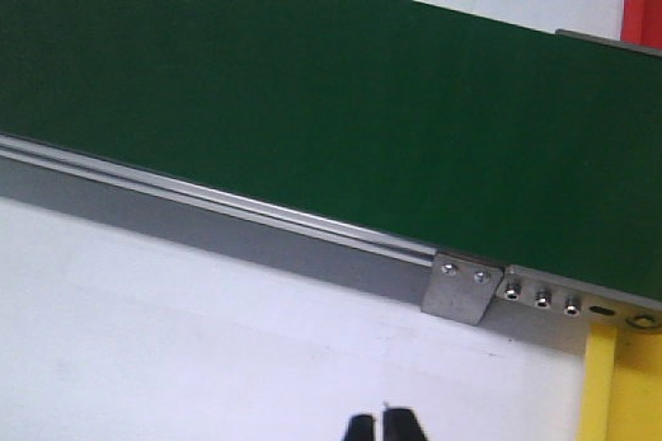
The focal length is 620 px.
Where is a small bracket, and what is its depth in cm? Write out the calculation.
Position in the image: (463, 285)
Edge pixels: (429, 280), (492, 298)
Span in pixels = √((492 − 429)² + (298 − 280)²) = 66 px
Actual span ≈ 3.3 cm
Depth = focal length × actual span / span in pixels = 620 × 3.3 / 66 = 31.0 cm
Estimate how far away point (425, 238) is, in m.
0.297
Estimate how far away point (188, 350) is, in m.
0.341
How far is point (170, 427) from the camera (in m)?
0.324
